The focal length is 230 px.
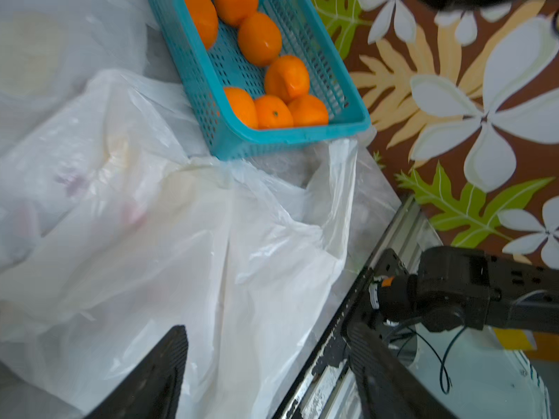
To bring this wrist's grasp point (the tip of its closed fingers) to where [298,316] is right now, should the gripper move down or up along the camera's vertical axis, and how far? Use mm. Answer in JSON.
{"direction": "down", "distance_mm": 39}

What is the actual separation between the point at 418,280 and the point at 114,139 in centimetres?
37.9

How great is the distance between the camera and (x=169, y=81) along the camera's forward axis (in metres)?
0.300

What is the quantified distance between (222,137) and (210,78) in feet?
0.183

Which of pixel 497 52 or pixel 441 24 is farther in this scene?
pixel 441 24

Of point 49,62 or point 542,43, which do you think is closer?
point 49,62

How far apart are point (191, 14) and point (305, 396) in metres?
0.454

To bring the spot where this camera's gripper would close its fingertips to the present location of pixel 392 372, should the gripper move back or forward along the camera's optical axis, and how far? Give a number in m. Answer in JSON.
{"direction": "back", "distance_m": 0.025}

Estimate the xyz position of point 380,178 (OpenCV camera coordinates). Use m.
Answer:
(0.225, -0.065, 0.536)

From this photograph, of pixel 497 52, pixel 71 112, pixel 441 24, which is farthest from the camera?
pixel 441 24

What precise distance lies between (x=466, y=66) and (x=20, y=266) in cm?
65.7

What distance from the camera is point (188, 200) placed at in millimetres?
210

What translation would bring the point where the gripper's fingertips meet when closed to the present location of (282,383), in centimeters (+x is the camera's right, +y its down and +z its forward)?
(0.7, 13.0, 16.5)

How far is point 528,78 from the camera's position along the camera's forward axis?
1.299 ft

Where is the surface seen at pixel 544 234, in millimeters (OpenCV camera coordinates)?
(501, 44, 469)

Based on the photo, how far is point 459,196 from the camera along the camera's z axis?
1.742ft

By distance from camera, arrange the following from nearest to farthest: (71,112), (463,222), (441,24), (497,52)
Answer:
(71,112) < (497,52) < (441,24) < (463,222)

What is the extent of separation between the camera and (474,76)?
435 millimetres

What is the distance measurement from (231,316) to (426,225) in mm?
540

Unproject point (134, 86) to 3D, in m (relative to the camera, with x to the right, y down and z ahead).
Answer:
(-0.156, -0.124, 0.243)

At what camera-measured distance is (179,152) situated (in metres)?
0.255

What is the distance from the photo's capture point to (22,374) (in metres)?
0.155

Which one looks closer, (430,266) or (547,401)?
(430,266)

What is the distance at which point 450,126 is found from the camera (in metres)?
0.486

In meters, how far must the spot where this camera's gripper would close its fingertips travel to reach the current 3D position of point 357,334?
0.035

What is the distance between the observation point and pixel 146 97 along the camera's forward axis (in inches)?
10.20

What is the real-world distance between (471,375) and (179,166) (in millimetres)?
618
